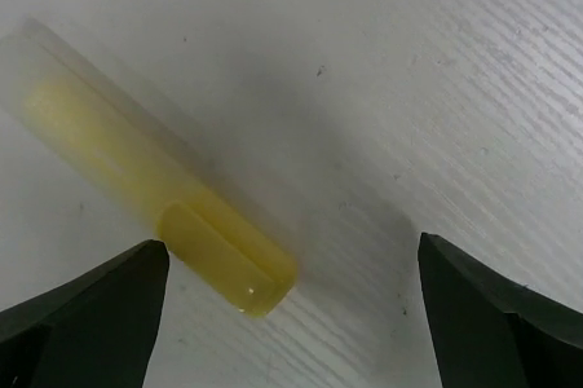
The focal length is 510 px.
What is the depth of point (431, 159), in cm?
15.0
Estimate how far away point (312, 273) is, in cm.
16.2
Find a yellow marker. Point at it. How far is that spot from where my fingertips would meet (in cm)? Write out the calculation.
Where the fingertips would meet: pixel (292, 248), depth ≈ 14.9 cm
Yellow marker: pixel (25, 78), depth ≈ 16.4 cm
Ahead = object depth - fingertip depth = 16.4 - 14.9 = 1.5 cm
Right of the fingertips ≈ -8.7 cm
Down from the fingertips ≈ -5.3 cm
Straight-line distance = √(ahead² + right² + down²) = √(1.5² + (-8.7)² + (-5.3)²) = 10.3 cm
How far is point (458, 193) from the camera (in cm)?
15.1
